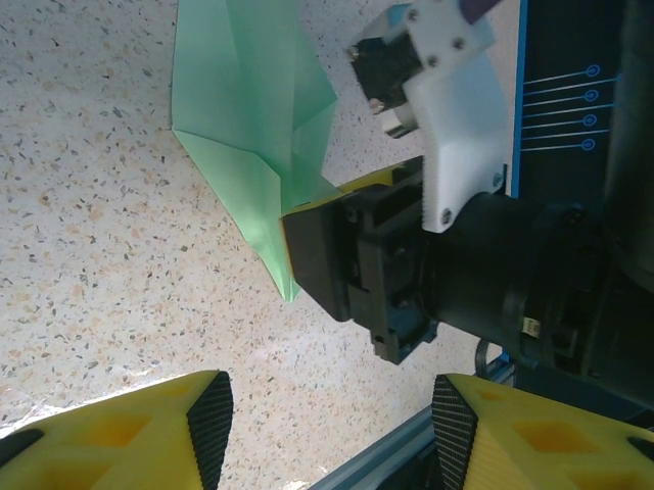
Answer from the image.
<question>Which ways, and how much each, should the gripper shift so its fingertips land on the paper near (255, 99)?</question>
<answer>4.8 cm left, 4.1 cm up, 19.0 cm forward</answer>
